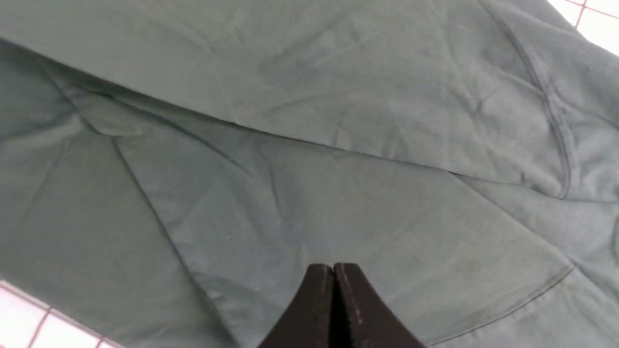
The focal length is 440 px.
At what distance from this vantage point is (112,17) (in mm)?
378

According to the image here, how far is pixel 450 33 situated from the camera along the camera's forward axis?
361mm

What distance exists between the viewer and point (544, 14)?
1.191 ft

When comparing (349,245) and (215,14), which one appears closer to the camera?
(349,245)

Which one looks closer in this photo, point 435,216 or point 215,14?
point 435,216

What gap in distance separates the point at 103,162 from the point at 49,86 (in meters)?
0.09

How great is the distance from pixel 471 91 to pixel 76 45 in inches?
13.01

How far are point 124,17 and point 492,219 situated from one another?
345 mm

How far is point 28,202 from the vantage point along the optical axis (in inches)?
13.88

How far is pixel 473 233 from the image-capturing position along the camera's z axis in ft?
1.08

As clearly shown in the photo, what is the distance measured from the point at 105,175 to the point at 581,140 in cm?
37.5

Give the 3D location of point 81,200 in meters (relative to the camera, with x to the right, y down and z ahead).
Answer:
(-0.189, 0.015, 0.351)

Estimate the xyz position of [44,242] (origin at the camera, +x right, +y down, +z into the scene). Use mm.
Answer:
(-215, 47, 346)

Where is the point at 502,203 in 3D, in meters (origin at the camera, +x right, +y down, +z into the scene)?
(0.139, 0.016, 0.333)

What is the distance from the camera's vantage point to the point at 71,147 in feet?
1.18

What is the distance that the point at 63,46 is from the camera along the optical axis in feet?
1.22

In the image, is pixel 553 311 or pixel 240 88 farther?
pixel 240 88

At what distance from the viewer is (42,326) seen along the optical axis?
334 mm

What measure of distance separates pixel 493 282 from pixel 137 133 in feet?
0.99

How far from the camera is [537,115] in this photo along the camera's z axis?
34.6cm

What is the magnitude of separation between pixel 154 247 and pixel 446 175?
232mm
